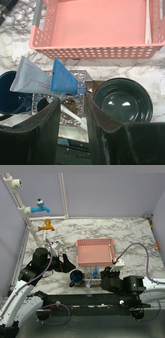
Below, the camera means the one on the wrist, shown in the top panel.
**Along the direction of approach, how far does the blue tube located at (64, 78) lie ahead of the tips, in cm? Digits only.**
5.3

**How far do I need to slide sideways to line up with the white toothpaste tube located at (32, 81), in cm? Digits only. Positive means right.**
-6.3

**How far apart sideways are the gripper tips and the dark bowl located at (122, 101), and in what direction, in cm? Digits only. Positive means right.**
9.8

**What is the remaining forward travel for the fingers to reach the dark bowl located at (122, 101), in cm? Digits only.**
7.1

